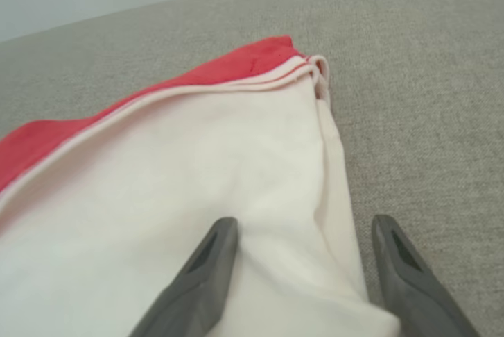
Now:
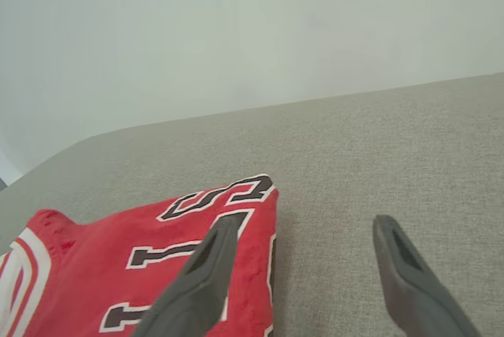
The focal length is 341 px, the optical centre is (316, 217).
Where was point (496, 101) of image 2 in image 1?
[273, 2]
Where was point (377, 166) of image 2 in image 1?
[102, 96]
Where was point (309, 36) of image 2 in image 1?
out of view
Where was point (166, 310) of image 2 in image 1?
on the gripper
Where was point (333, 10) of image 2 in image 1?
out of view
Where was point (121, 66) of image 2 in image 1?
out of view
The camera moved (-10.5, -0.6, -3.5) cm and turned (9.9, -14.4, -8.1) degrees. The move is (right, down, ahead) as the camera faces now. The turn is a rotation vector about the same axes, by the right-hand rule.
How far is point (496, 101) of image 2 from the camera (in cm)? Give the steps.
Match in image 1: (273, 2)
Lens distortion: small
Corrected for the turn = (273, 2) rotated by (-9.9, 14.4, 8.1) degrees = (384, 78)
Disparity in x = 384 − 496 = -112 px
Pixels from centre = 384 − 316 = 68 px
Depth = (focal length × move right − pixels from centre × move ahead) ÷ disparity = (341 × (-10.5) − 68 × (-3.5)) ÷ (-112) = (-3580.5 − (-238)) ÷ (-112) = -3342.5 ÷ (-112) = 29.8 cm
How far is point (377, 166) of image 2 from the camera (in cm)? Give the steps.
Match in image 1: (102, 96)
Lens distortion: small
Corrected for the turn = (102, 96) rotated by (-9.9, 14.4, 8.1) degrees = (226, 149)
Disparity in x = 226 − 377 = -151 px
Pixels from centre = 226 − 316 = -90 px
Depth = (focal length × move right − pixels from centre × move ahead) ÷ disparity = (341 × (-10.5) − (-90) × (-3.5)) ÷ (-151) = (-3580.5 − 315) ÷ (-151) = -3895.5 ÷ (-151) = 25.8 cm
